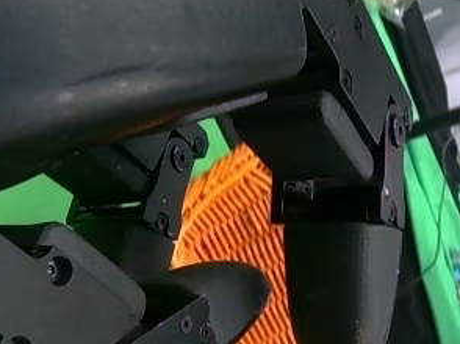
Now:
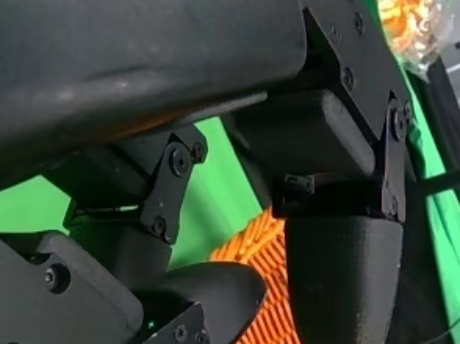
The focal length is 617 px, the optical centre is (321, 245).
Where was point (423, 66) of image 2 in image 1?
[398, 11]
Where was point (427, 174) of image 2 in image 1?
hidden
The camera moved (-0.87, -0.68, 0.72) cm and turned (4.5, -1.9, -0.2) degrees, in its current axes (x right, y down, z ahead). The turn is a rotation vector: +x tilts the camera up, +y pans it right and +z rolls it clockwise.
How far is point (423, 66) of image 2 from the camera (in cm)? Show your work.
Same point in image 1: (398, 11)
Lens distortion: small
Corrected for the turn = (398, 11) rotated by (-4.5, 1.9, 0.2) degrees = (417, 64)
Parallax in x = 417 - 423 = -6 px, too small to triangulate
Depth by eye: about 98.6 cm
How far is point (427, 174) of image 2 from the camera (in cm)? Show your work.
Same point in image 1: hidden, so can't triangulate
Depth by eye: about 92.0 cm
